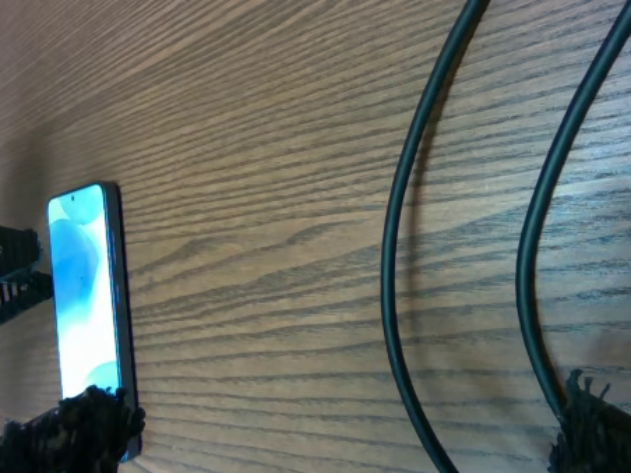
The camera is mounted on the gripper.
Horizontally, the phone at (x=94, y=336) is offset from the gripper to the left.
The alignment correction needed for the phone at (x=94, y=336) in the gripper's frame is 147 mm to the left and 84 mm down.
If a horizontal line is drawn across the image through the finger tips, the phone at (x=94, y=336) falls above it.
